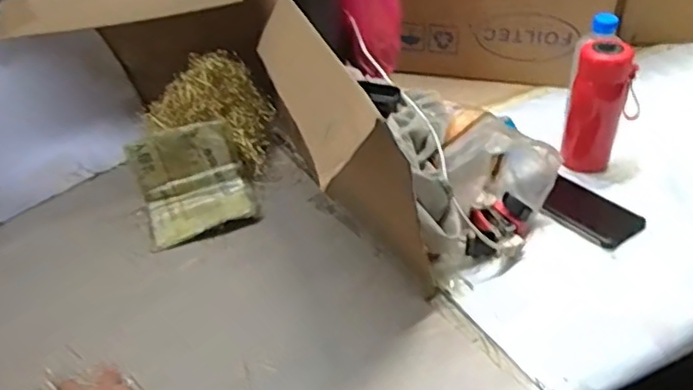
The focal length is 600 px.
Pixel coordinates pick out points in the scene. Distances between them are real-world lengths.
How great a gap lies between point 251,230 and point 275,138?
0.746 feet

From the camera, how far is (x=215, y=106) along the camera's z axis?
2.898 ft

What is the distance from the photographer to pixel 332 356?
62.9 centimetres

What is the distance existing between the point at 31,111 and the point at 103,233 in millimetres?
312

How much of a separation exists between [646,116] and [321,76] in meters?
0.626

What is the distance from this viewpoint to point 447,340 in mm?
635

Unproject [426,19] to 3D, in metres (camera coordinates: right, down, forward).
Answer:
(0.145, -0.316, 1.087)

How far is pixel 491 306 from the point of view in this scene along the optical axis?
66.6 centimetres

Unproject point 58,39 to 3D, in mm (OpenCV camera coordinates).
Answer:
(-449, -242, 940)

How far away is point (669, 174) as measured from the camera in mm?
860

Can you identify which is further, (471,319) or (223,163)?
(223,163)

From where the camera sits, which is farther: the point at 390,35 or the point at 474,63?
the point at 474,63

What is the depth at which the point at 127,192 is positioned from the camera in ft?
2.979

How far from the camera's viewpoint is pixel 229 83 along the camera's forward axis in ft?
2.901

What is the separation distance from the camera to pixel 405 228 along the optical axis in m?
0.590

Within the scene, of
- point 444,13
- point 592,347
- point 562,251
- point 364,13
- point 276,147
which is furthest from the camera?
point 444,13

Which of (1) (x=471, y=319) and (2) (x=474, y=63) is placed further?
(2) (x=474, y=63)

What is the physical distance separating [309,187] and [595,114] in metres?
0.415

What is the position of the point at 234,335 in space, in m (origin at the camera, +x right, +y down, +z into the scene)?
(-0.122, 0.153, 0.654)

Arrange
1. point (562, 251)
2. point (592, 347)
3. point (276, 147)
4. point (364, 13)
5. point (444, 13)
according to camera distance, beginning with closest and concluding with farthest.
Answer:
point (592, 347)
point (562, 251)
point (364, 13)
point (276, 147)
point (444, 13)

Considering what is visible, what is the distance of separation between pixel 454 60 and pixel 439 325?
23.63 inches

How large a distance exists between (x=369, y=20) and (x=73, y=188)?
51.7 centimetres

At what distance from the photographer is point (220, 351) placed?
641mm
